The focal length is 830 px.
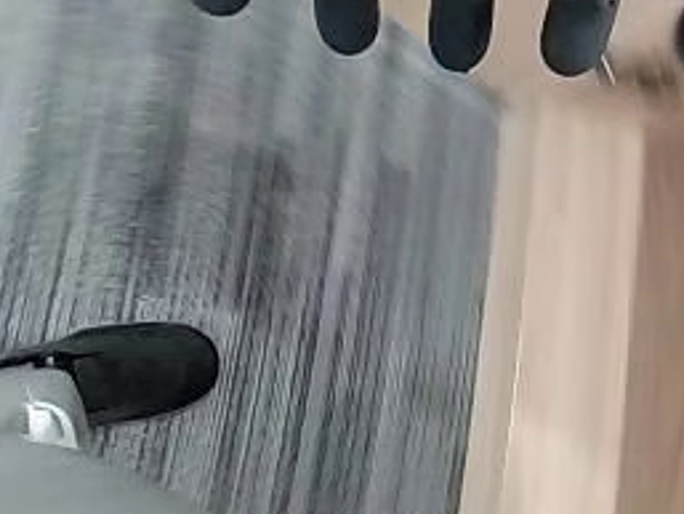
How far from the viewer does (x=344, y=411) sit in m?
0.652

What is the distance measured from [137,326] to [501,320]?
0.271m

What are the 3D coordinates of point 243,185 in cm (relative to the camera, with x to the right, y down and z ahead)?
(-7.4, -5.5, 64.0)

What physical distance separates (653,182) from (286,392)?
1.135 feet

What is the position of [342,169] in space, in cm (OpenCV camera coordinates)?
(0.1, -7.1, 66.9)

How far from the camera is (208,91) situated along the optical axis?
63.7 centimetres

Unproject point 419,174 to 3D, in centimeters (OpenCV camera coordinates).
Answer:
(6.5, -7.0, 69.2)

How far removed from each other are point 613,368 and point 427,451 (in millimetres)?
163

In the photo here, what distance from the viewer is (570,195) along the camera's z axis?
25.70 inches

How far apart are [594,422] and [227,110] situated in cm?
37.2

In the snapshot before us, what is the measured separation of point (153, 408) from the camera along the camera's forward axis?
0.592 m

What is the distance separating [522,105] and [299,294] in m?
0.233

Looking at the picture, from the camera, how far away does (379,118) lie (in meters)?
0.684

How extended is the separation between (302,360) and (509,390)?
0.526 ft

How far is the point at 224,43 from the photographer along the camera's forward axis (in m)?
0.644

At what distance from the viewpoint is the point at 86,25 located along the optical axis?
610 mm

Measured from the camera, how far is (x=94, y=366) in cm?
55.9

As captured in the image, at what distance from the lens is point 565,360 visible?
638 millimetres
